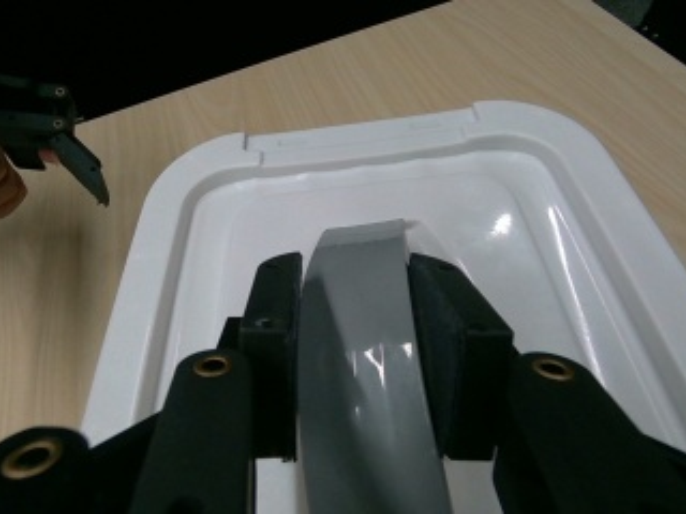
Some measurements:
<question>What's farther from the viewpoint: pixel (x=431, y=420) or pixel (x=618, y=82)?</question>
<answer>Pixel (x=618, y=82), I'd say.</answer>
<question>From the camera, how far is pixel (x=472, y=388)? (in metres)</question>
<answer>Maybe 0.074 meters.</answer>
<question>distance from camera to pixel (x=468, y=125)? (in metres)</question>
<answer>Depth: 0.184 meters.</answer>
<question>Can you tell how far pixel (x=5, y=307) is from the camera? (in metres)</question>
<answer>Approximately 0.322 meters.</answer>
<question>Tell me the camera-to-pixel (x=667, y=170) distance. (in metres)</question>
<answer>Estimated at 0.327 meters.</answer>
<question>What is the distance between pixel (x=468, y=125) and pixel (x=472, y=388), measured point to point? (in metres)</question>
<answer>It's about 0.135 meters.</answer>
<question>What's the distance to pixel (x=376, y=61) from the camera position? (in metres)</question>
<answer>The depth is 0.436 meters.</answer>
